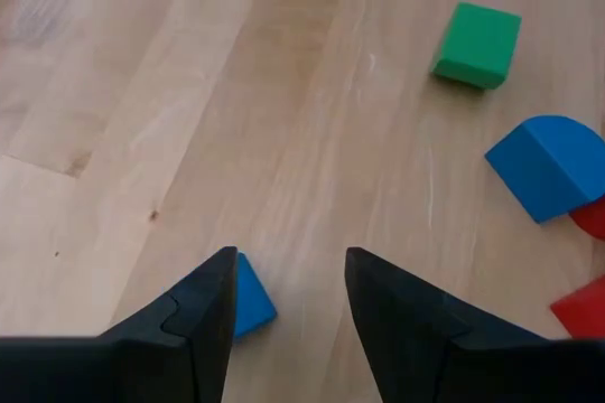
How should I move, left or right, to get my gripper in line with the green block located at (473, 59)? Right
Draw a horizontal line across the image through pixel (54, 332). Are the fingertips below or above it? Above
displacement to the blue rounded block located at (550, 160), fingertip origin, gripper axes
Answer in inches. 4.1 in to the right, 0.9 in up, 1.6 in forward
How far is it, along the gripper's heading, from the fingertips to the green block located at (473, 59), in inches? 3.1 in
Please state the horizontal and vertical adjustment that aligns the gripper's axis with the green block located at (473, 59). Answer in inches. 3.5 in to the right, 2.4 in up
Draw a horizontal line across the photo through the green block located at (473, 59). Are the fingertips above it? No
